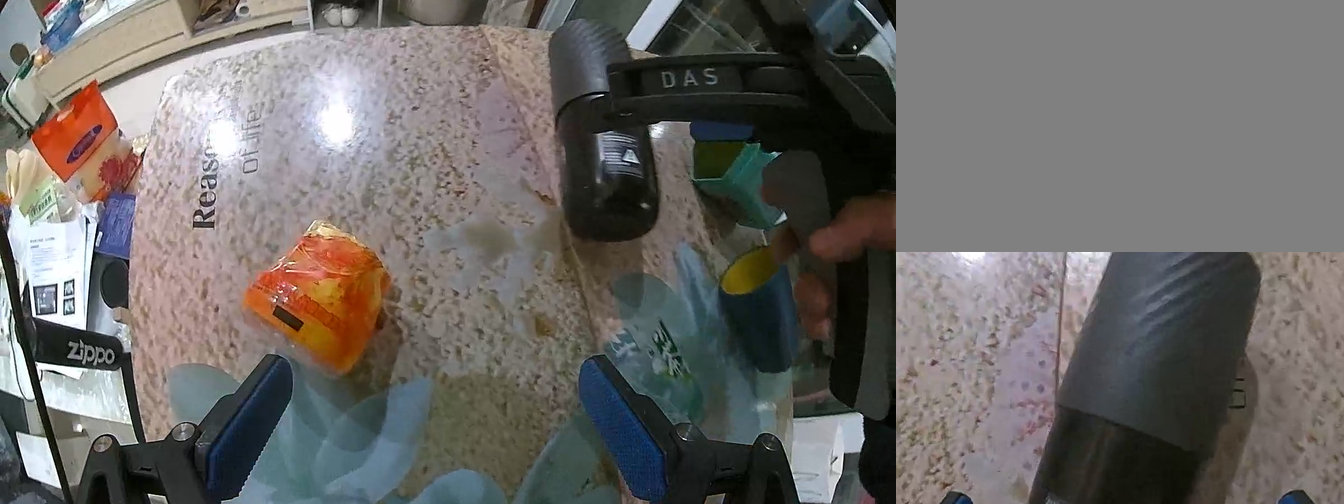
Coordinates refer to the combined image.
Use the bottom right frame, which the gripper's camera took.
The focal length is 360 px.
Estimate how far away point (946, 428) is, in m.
0.189
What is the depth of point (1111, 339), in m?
0.126
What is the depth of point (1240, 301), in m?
0.133
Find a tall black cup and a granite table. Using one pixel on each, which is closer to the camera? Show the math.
Tall black cup: at (1142, 414), depth ≈ 11.6 cm
Granite table: at (920, 367), depth ≈ 19.9 cm
Depths: 11.6 < 19.9
Closer to the camera: tall black cup
